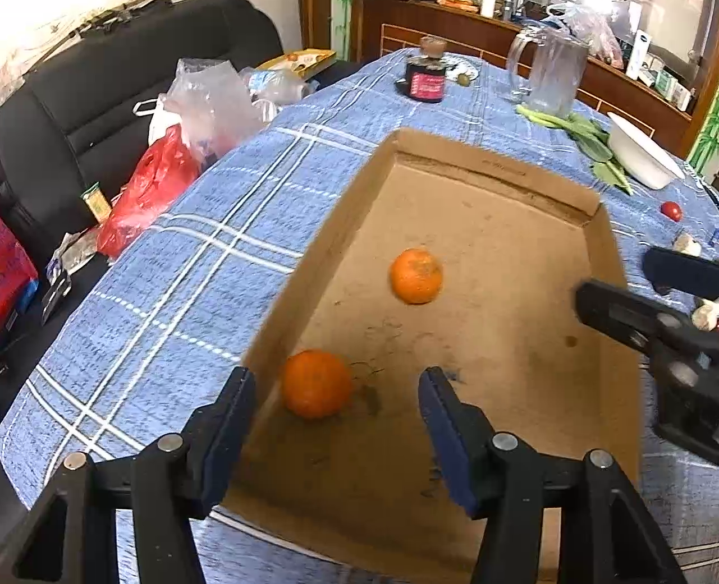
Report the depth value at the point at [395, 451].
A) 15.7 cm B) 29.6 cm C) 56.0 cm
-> A)
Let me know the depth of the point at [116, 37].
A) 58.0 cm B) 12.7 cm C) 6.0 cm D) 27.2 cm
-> A)
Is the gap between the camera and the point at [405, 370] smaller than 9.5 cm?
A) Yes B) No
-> B)
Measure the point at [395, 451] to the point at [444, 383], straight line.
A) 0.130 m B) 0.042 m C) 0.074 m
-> C)
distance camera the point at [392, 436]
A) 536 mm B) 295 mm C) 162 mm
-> C)
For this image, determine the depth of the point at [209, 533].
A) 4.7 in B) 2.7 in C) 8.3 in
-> A)
